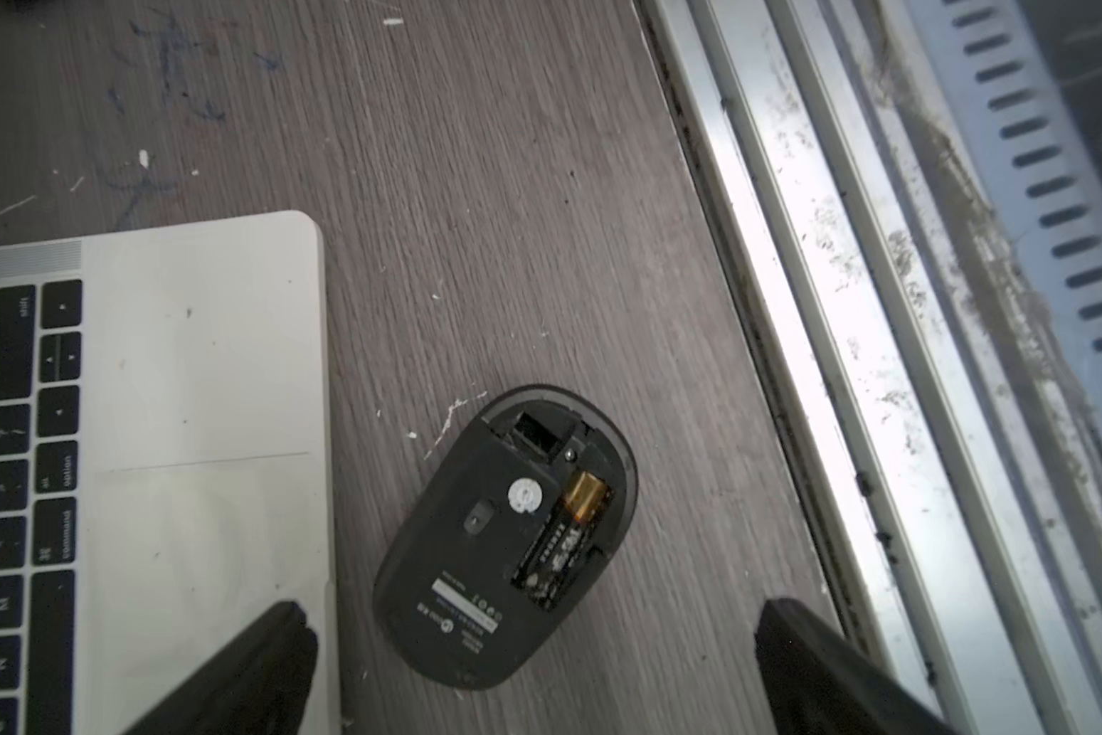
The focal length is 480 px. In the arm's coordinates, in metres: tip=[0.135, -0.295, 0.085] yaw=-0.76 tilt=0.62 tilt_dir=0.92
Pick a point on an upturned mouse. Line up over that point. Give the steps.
Upturned mouse: pixel (500, 539)
Going straight down, the gripper lands at: (539, 561)
Offset right in the image ≈ -0.013 m
Offset up in the image ≈ 0.006 m
Image right, in the arm's axes = (cos(yaw), sin(yaw)) = (cos(-0.76), sin(-0.76)) = (0.725, -0.689)
Image up, in the arm's axes = (-sin(yaw), cos(yaw)) = (0.689, 0.725)
Move = offset right * image right + offset up * image up = -0.013 * (0.725, -0.689) + 0.006 * (0.689, 0.725) = (-0.005, 0.013) m
Goal = tip + move = (0.135, -0.295) + (-0.005, 0.013) = (0.130, -0.282) m
Length of the move = sqrt((-0.005)^2 + 0.013^2) = 0.014 m
Lined up already (within 0.02 m)? 0.014 < 0.02, so yes
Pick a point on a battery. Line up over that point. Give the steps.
Battery: pixel (570, 528)
Going straight down, the gripper lands at: (539, 561)
Offset right in the image ≈ 0.009 m
Offset up in the image ≈ 0.009 m
Image right, in the arm's axes = (cos(yaw), sin(yaw)) = (cos(-0.76), sin(-0.76)) = (0.725, -0.689)
Image up, in the arm's axes = (-sin(yaw), cos(yaw)) = (0.689, 0.725)
Move = offset right * image right + offset up * image up = 0.009 * (0.725, -0.689) + 0.009 * (0.689, 0.725) = (0.013, 0.000) m
Goal = tip + move = (0.135, -0.295) + (0.013, 0.000) = (0.148, -0.295) m
Length of the move = sqrt(0.013^2 + 0.000^2) = 0.013 m
Lined up already (within 0.02 m)? 0.013 < 0.02, so yes
